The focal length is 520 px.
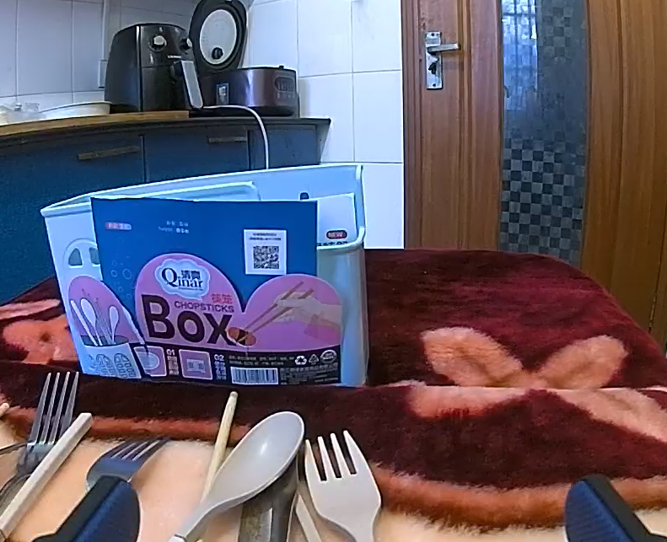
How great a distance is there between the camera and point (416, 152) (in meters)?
1.53

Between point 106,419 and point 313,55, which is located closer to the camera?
point 106,419

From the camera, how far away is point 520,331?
33.9 centimetres

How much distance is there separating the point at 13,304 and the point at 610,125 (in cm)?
144.1

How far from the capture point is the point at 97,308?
27.7cm

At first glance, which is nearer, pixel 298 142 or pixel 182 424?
pixel 182 424

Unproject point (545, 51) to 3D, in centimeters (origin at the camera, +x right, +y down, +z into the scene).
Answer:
(59.4, -64.2, 129.9)

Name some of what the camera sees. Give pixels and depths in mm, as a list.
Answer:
- wooden door (535,43): 1307 mm
- grey spoon (265,448): 200 mm
- steel spoon (265,532): 161 mm
- white fork (349,490): 185 mm

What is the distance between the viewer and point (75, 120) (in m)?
0.83

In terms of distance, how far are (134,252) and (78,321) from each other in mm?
74

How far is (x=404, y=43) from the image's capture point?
146.7 cm

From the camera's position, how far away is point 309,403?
0.843 feet

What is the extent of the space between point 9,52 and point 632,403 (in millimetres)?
1520

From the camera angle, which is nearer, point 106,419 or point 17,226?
point 106,419

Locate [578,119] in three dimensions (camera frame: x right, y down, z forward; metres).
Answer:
(0.684, -0.448, 1.311)

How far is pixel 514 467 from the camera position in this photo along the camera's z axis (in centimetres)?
19.5

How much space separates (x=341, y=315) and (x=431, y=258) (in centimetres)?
29.9

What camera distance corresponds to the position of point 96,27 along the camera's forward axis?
53.55 inches
